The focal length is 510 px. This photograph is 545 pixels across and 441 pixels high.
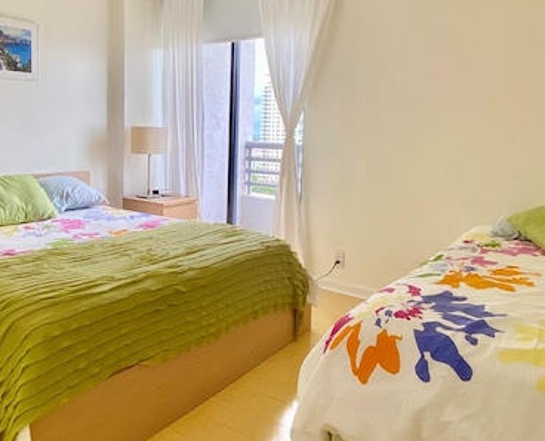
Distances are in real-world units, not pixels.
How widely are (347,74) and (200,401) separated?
2.46 meters

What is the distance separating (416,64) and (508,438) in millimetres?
2715

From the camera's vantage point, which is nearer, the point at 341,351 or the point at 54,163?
the point at 341,351

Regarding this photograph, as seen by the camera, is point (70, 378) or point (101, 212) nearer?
point (70, 378)

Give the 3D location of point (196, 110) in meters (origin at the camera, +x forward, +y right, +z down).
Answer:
(4.39, -0.67, -0.95)

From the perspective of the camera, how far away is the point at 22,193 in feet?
10.3

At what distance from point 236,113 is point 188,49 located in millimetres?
669

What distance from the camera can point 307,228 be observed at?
3.98 metres

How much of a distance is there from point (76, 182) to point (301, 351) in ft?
6.58

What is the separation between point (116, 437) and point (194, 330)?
0.51m

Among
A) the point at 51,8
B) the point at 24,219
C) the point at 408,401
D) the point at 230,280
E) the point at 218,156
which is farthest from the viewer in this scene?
the point at 218,156

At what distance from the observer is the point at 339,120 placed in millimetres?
3745

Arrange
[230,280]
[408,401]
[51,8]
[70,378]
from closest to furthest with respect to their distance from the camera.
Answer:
[408,401] < [70,378] < [230,280] < [51,8]

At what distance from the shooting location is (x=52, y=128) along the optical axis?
381 centimetres

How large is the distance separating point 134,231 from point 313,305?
1.21 metres

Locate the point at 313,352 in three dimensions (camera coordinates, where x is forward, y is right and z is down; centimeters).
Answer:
(152, 11, 39)

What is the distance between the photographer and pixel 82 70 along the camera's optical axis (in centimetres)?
401

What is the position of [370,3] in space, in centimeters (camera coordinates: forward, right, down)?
(353, 65, -146)

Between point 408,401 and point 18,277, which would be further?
point 18,277

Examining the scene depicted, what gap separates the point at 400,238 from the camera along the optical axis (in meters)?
3.60

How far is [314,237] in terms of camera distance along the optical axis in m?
3.97

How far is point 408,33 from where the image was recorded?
343 centimetres

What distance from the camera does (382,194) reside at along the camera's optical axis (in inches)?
143
